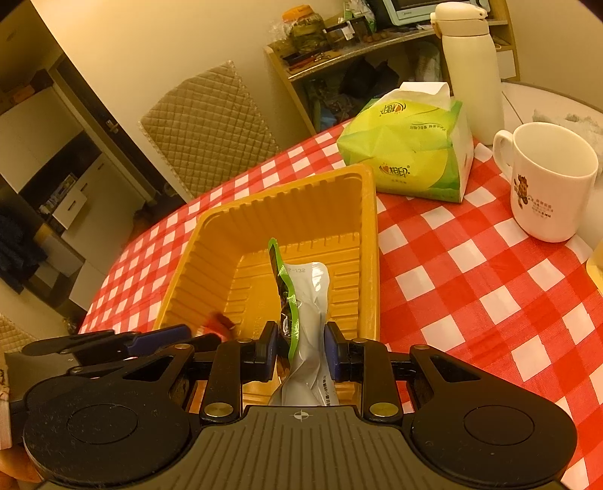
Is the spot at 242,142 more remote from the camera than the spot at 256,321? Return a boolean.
True
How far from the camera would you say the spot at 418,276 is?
234 millimeters
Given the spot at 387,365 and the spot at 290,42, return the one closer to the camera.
The spot at 387,365
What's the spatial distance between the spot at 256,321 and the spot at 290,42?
1037 millimeters
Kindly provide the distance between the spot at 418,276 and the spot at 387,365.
175 millimeters
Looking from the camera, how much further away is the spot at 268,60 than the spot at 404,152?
702 millimeters
